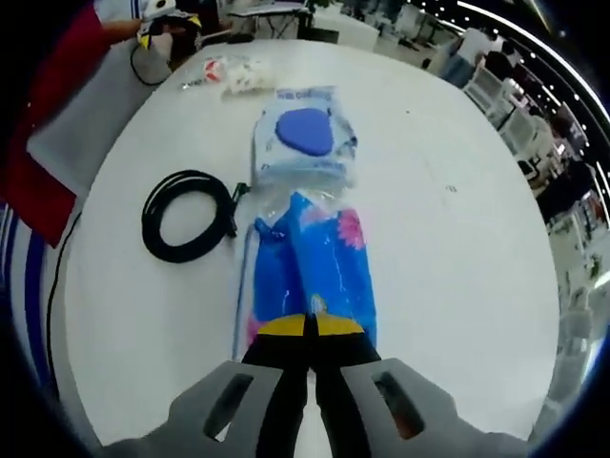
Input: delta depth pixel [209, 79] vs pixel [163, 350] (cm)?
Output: 17.5 centimeters
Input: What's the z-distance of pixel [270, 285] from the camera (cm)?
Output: 14.1 centimeters
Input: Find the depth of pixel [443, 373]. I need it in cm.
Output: 14.4 centimeters
